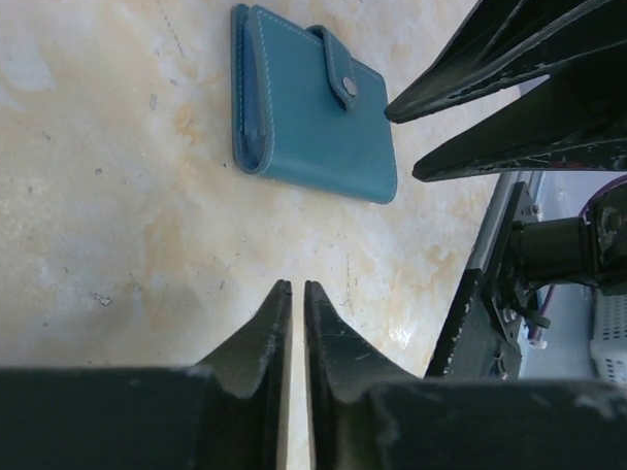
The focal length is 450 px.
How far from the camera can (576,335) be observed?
0.650 meters

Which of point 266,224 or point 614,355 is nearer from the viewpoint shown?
point 266,224

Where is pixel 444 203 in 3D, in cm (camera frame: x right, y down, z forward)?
(10.2, -2.4, 35.1)

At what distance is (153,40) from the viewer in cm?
15.8

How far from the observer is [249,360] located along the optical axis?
83 millimetres

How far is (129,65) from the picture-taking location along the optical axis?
0.150 meters

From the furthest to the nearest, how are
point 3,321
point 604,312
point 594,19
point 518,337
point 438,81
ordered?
point 604,312 > point 518,337 > point 438,81 > point 594,19 > point 3,321

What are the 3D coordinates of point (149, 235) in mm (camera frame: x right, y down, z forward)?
(-56, 0, 148)

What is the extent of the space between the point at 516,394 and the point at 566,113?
17.9 cm

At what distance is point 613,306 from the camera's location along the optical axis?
73.4 centimetres

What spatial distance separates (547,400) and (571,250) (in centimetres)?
42.6

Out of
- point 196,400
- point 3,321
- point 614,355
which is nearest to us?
point 196,400

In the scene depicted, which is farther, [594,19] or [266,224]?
[266,224]

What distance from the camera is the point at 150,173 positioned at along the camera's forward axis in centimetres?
15.1

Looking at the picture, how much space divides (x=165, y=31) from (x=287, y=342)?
131mm

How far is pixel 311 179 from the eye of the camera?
195mm

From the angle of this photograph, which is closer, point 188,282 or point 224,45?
point 188,282

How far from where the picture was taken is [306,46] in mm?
199

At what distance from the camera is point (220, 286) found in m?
0.170

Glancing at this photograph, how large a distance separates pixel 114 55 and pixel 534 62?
14.2cm

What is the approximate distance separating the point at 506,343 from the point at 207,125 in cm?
33.7

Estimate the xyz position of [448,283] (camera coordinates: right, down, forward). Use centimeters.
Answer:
(10.0, 3.7, 33.6)

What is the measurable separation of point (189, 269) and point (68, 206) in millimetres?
46
